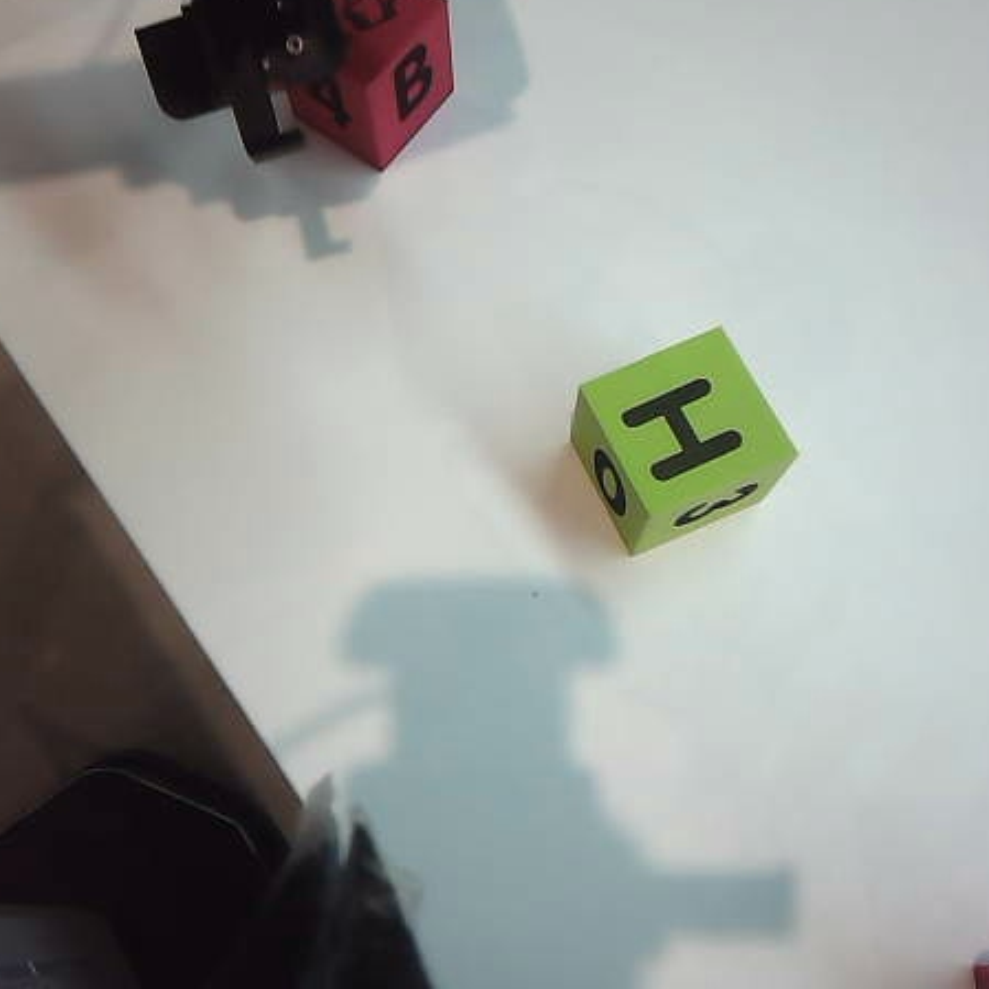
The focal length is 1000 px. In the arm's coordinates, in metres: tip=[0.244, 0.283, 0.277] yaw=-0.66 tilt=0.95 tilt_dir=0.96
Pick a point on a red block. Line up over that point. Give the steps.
Red block: pixel (382, 53)
Spot straight below the gripper: (457, 868)
Gap right in the image ≈ -0.031 m
Gap up in the image ≈ 0.281 m
Image right, in the arm's axes = (cos(yaw), sin(yaw)) = (cos(-0.66), sin(-0.66)) = (0.790, -0.613)
Image up, in the arm's axes = (-sin(yaw), cos(yaw)) = (0.613, 0.790)
Move = gap right × image right + gap up × image up = -0.031 × (0.790, -0.613) + 0.281 × (0.613, 0.790) = (0.148, 0.241) m
New position = tip + move = (0.244, 0.283) + (0.148, 0.241) = (0.392, 0.524) m
Distance to move = √(0.148² + 0.241²) = 0.283 m
Already lined up (within 0.02 m)? 0.283 ≥ 0.02, so no
